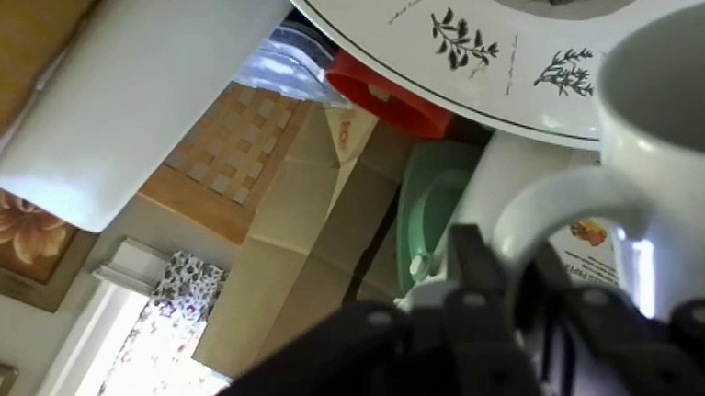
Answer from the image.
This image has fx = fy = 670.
farther from lens, point column 316, row 390 or point column 665, row 240 ... point column 665, row 240
closer one (point column 126, row 196, point column 286, row 279) ... point column 126, row 196
camera distance point column 346, row 228 minus point column 519, row 127 (inches) ... 9.4
point column 69, row 52 range from camera (inches) ... 20.8
est. distance point column 519, row 127 to point column 346, row 228 (inches) ... 11.2
point column 665, row 240 to point column 316, row 390 straight line (inches) ... 3.2
